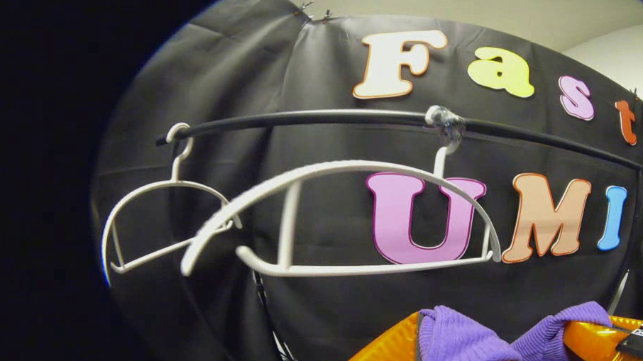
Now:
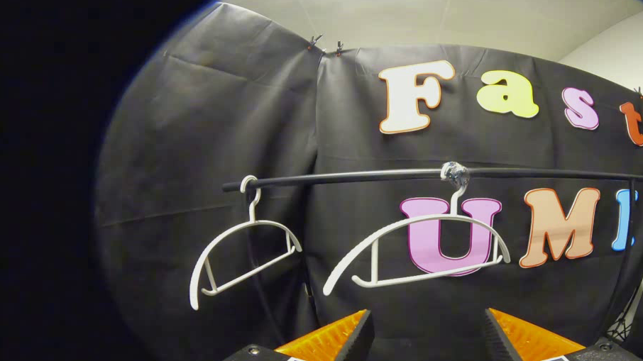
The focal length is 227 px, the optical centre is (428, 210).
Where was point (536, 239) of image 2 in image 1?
[522, 230]
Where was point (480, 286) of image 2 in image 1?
[456, 281]
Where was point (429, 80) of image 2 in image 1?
[417, 47]
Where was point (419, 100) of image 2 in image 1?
[402, 65]
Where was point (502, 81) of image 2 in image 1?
[498, 58]
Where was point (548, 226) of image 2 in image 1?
[535, 217]
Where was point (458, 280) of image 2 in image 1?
[430, 275]
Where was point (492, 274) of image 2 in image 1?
[469, 269]
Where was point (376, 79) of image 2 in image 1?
[359, 44]
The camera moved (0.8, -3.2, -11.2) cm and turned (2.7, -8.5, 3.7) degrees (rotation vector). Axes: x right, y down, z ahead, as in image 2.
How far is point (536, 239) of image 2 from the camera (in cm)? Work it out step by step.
Same point in image 1: (522, 230)
Lens distortion: too large to triangulate
Depth: about 66.5 cm
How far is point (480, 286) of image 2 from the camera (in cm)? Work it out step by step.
Same point in image 1: (456, 281)
Lens distortion: too large to triangulate
Depth: about 70.2 cm
